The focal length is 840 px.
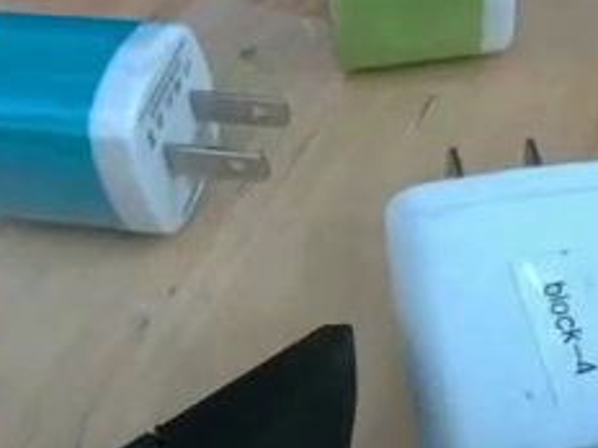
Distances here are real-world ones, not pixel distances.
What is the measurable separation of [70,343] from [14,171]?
0.092ft

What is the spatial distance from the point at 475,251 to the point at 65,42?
7.4 cm

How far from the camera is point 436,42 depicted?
0.530 feet

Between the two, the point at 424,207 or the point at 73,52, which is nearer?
the point at 424,207

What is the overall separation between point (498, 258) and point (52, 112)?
0.232ft

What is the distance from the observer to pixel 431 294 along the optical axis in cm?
10.6

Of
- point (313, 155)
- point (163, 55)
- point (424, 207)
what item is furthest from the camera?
point (313, 155)

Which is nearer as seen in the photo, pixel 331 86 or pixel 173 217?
pixel 173 217

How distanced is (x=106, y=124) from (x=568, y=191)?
68 millimetres

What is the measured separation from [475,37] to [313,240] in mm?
52

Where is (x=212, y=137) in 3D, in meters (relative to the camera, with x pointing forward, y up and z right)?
(0.154, 0.015, -0.014)

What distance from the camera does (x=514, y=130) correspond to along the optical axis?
0.158 meters

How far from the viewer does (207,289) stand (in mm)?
145

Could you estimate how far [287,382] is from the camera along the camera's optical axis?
89 millimetres

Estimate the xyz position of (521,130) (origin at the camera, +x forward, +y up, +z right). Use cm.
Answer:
(15.8, 1.8, 4.3)

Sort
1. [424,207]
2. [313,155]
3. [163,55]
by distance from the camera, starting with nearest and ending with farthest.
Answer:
[424,207] → [163,55] → [313,155]

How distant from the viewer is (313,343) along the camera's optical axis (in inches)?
3.96

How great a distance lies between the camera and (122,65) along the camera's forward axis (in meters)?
0.137

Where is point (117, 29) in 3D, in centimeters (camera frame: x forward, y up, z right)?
(14.3, 3.1, -2.7)

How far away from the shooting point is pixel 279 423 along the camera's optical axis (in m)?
0.080

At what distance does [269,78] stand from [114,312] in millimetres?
58

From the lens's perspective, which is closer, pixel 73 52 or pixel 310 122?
pixel 73 52

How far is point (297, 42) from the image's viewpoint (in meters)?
0.182
